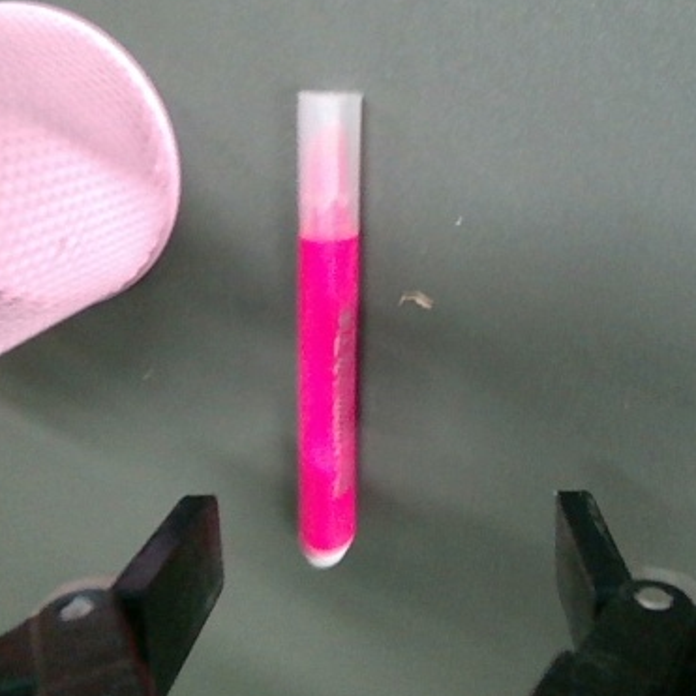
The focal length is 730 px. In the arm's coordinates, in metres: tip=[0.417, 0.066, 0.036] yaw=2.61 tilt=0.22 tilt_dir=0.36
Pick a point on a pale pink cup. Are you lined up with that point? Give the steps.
Pale pink cup: pixel (6, 162)
Where the gripper would land: (418, 462)
Offset right in the image ≈ -0.069 m
Offset up in the image ≈ 0.090 m
Image right, in the arm's axes = (cos(yaw), sin(yaw)) = (cos(2.61), sin(2.61)) = (-0.862, 0.507)
Image up, in the arm's axes = (-sin(yaw), cos(yaw)) = (-0.507, -0.862)
Move = offset right × image right + offset up × image up = -0.069 × (-0.862, 0.507) + 0.090 × (-0.507, -0.862) = (0.014, -0.113) m
Target = tip + move = (0.417, 0.066) + (0.014, -0.113) = (0.431, -0.047) m
Distance to move = √(0.014² + (-0.113)²) = 0.114 m
Lined up (within 0.02 m)? 0.114 ≥ 0.02, so no
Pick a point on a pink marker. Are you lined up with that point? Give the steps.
Pink marker: pixel (327, 115)
Where the gripper would land: (418, 462)
Offset right in the image ≈ -0.019 m
Offset up in the image ≈ 0.096 m
Image right, in the arm's axes = (cos(yaw), sin(yaw)) = (cos(2.61), sin(2.61)) = (-0.862, 0.507)
Image up, in the arm's axes = (-sin(yaw), cos(yaw)) = (-0.507, -0.862)
Move = offset right × image right + offset up × image up = -0.019 × (-0.862, 0.507) + 0.096 × (-0.507, -0.862) = (-0.032, -0.092) m
Target = tip + move = (0.417, 0.066) + (-0.032, -0.092) = (0.385, -0.026) m
Distance to move = √((-0.032)² + (-0.092)²) = 0.097 m
Lined up (within 0.02 m)? 0.097 ≥ 0.02, so no
